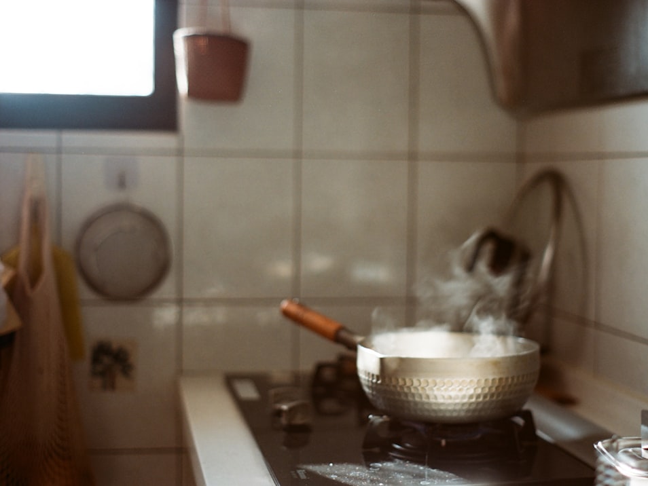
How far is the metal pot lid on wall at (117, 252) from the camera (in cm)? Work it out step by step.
Edge pixels: (122, 203), (122, 301)
Real size ≈ 20.0 cm
Size in the image = 301 − 203 = 98 px
Focal length ≈ 810 px
Distance = focal length × real size / size in the image = 810 × 20.0 / 98 = 165.3 cm
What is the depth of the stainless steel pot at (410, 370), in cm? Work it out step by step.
Edge pixels: (281, 314), (539, 357)
Real size ≈ 34.1 cm
Size in the image = √((539 − 281)² + (357 − 314)²) = 262 px
Distance = focal length × real size / size in the image = 810 × 34.1 / 262 = 105.4 cm
